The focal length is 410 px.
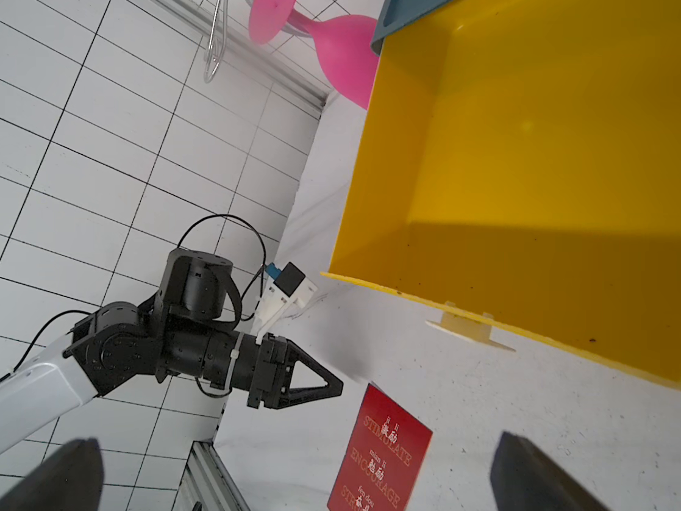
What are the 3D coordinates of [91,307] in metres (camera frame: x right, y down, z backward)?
(-0.443, 0.084, -0.685)

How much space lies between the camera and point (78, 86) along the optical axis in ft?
2.148

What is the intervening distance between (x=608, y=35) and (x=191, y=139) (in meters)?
0.710

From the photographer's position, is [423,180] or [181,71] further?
[181,71]

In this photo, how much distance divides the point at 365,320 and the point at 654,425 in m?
0.302

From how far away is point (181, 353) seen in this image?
1.429ft

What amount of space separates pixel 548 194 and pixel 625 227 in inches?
1.57

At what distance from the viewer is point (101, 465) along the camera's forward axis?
93 mm

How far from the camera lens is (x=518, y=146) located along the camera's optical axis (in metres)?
0.248

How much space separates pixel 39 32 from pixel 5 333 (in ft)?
1.549

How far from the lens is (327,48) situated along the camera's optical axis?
40.1 centimetres

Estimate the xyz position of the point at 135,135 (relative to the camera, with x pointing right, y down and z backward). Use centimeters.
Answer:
(-38.4, -20.9, -71.2)

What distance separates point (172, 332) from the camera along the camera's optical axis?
43.5 centimetres

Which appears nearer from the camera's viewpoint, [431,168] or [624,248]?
[624,248]

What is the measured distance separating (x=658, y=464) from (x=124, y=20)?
0.890 meters

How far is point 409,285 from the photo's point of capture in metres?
0.296

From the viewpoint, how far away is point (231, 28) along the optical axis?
766mm

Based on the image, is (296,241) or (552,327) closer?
(552,327)

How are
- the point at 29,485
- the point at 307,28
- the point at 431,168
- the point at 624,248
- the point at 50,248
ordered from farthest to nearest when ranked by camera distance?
the point at 50,248 → the point at 307,28 → the point at 431,168 → the point at 624,248 → the point at 29,485

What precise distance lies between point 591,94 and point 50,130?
75.6cm

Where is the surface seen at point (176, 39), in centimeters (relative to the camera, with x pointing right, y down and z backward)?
(-32.2, -39.4, -74.5)

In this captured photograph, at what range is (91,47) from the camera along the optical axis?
0.662 m

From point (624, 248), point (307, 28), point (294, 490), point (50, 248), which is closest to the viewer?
point (624, 248)
